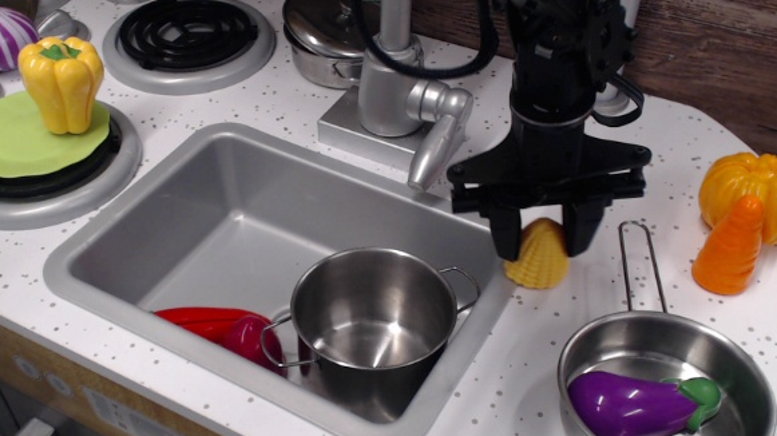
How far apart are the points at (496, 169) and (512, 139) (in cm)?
2.4
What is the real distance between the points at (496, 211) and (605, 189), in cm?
5.7
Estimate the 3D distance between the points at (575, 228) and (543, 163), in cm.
5.5
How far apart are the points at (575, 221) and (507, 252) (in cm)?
4.1
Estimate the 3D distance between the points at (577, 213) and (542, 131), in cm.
6.6
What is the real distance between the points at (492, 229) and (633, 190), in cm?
7.7
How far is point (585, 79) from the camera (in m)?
0.37
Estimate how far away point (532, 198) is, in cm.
43.9
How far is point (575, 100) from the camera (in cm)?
37.8
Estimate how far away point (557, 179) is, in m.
0.42
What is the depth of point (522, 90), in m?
0.39
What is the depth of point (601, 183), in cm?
42.9
